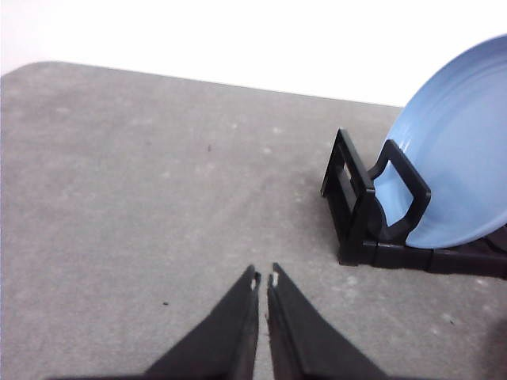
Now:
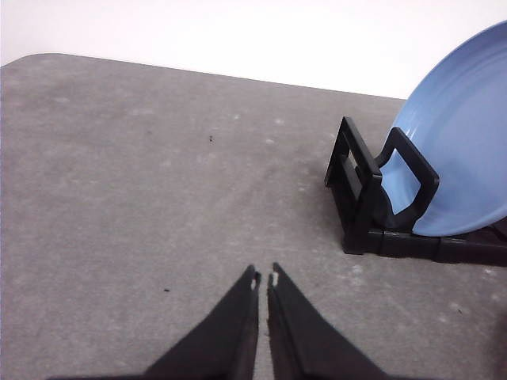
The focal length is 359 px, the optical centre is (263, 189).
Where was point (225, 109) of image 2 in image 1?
[223, 118]
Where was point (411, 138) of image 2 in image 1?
[405, 150]
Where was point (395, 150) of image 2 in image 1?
[389, 162]
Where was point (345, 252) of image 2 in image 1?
[340, 263]
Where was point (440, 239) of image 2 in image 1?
[433, 251]
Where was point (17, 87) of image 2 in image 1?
[18, 97]
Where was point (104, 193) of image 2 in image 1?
[105, 205]
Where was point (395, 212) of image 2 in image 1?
[389, 224]
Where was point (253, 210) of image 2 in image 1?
[251, 221]
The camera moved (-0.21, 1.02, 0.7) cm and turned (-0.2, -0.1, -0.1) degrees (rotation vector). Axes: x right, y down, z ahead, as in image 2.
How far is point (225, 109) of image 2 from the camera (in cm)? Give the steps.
In image 1: (223, 118)
Lens distortion: small
With the camera's turn undone = (223, 118) rotated by (0.2, 0.1, 0.1) degrees = (224, 117)
Disparity in y = 117 - 109 = 8 px, too small to triangulate
Depth ≈ 55.3 cm
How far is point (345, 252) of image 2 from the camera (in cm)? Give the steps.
In image 1: (340, 263)
Lens distortion: small
With the camera's turn undone = (340, 263) rotated by (0.2, 0.1, 0.1) degrees = (340, 262)
Disparity in y = 262 - 252 = 10 px
Pixels from centre = 262 - 189 = 73 px
Depth = (focal length × move down - pixels from centre × move ahead) / disparity = (359 × 1.02 - 73 × 0.7) / 10 = (366.18 - 51.1) / 10 = 315.08 / 10 = 31.5 cm
